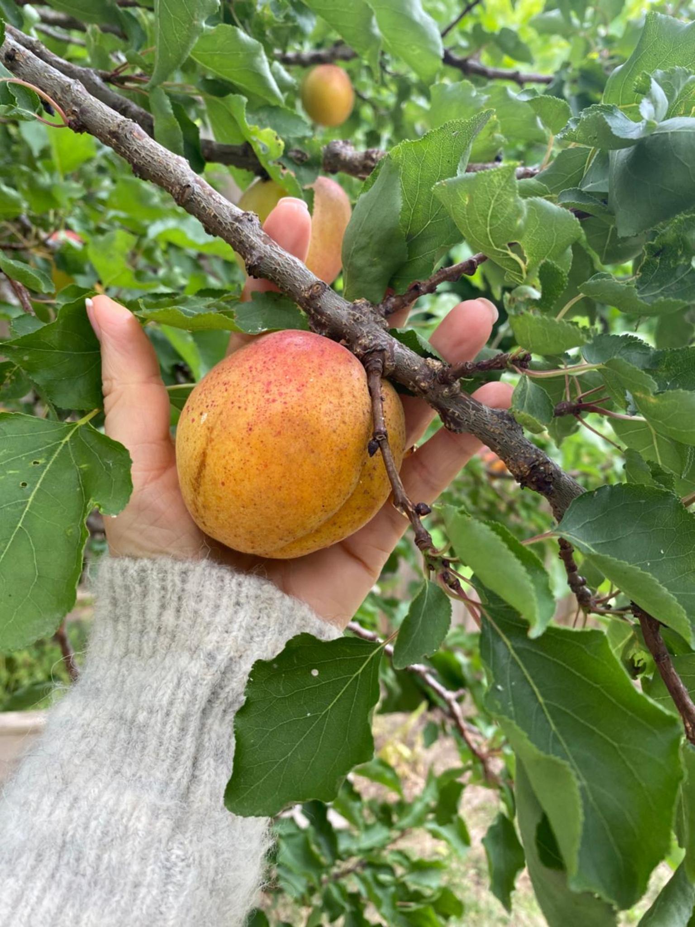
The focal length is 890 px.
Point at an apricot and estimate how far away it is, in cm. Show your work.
Position in the image: (283, 446)
Endpoints: (226, 544), (343, 348)
Size in pixels = sqrt((343 - 226)^2 + (544 - 348)^2) = 228 px
True size ≈ 6.8 cm
Distance from the camera = focal length * true size / size in pixels = 890 * 6.8 / 228 = 26.5 cm
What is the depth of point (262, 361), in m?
0.27
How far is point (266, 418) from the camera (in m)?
0.26
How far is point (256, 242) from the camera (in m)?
0.28
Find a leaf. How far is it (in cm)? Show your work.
Position in the image: (587, 750)
Endpoints: (500, 603), (645, 886)
Size in pixels = sqrt((645 - 500)^2 + (886 - 603)^2) = 318 px
True size ≈ 7.2 cm
Distance from the camera = focal length * true size / size in pixels = 890 * 7.2 / 318 = 20.2 cm
